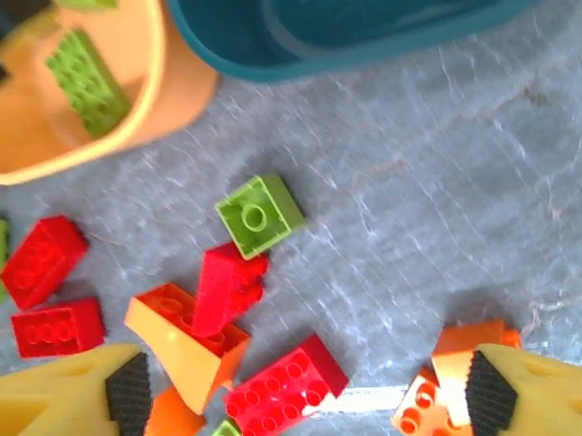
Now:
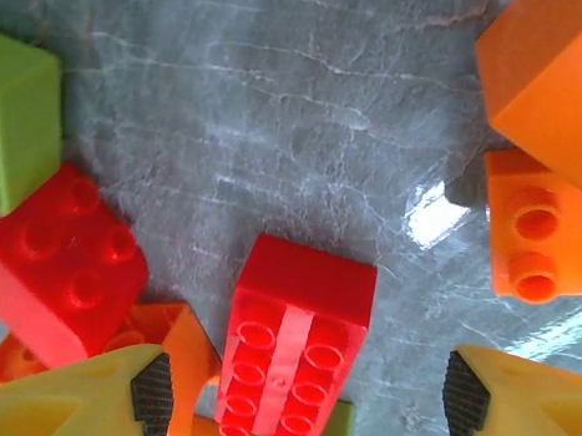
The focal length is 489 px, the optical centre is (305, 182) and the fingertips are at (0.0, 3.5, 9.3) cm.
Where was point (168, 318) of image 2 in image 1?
[239, 339]
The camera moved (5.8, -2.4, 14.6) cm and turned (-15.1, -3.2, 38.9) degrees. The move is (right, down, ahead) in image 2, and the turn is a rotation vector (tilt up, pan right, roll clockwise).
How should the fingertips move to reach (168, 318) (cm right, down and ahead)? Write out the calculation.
Same point in image 1: (239, 339)
Lens distortion: small
Without the rotation = (239, 339) rotated by (15.1, 3.2, -38.9) degrees = (334, 211)
Parallax in x = 334 - 168 = 166 px
Pixels from centre = 334 - 305 = 29 px
Depth = (focal length * move right - pixels from centre * move ahead) / parallax = (489 * 5.8 - 29 * 14.6) / 166 = (2836.2 - 423.4) / 166 = 2412.8 / 166 = 14.5 cm
Right of the camera = (x - centre x) * depth / focal length = (168 - 305) * 14.5 / 489 = -4.1 cm
Down from the camera = (y - centre y) * depth / focal length = (318 - 182) * 14.5 / 489 = 4.0 cm
From the fingertips = (right, down, depth) - fingertips = (-4.1, 4.0, 14.5) - (0.0, 3.5, 9.3) = (-4.1, 0.5, 5.2) cm
Between the fingers? no
